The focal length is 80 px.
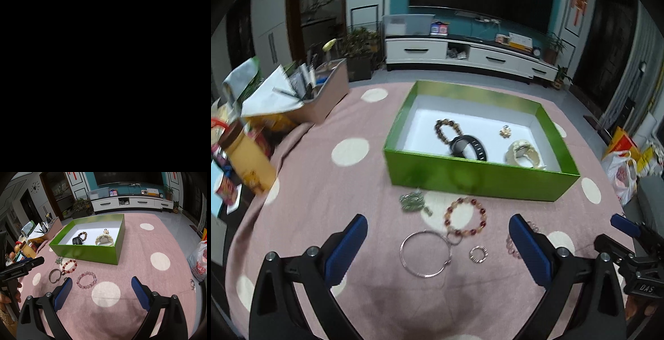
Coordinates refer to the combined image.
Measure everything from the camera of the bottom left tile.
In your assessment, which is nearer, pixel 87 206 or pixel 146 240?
pixel 146 240

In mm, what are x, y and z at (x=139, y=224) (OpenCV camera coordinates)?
(182, -155, 343)

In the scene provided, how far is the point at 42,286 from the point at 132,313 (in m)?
0.323

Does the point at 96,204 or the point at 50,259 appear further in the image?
the point at 96,204

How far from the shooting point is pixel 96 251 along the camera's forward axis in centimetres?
20.8

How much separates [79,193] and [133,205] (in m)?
1.370

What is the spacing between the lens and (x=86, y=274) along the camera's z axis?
23.3 cm

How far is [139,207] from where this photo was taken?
1438 millimetres

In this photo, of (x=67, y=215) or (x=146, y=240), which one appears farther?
(x=67, y=215)

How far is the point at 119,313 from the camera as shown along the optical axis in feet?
0.466

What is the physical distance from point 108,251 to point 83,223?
27.7 centimetres

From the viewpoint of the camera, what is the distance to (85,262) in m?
0.264

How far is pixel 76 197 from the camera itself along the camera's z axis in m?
1.620

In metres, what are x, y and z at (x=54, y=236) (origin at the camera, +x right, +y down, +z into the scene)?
(-0.360, -0.143, 0.499)

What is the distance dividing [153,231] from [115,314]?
0.344m

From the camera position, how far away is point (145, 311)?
5.00 inches

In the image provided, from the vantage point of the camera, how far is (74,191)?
1477 mm
